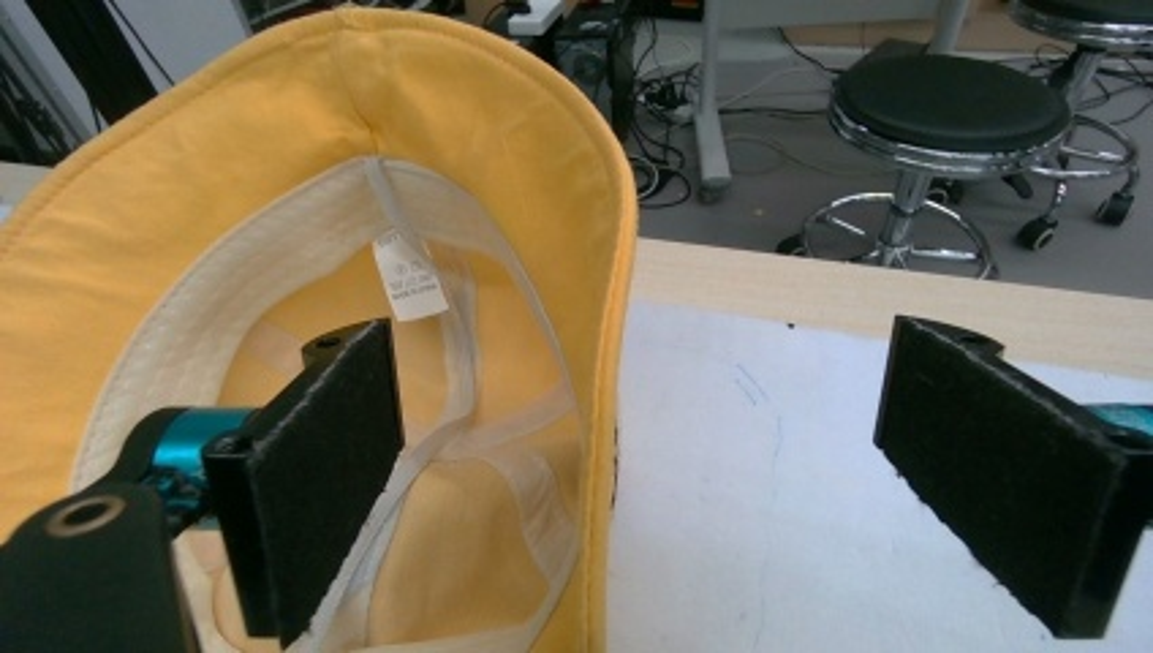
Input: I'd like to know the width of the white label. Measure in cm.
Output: 1.7 centimeters
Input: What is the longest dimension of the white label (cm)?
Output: 3.2 centimeters
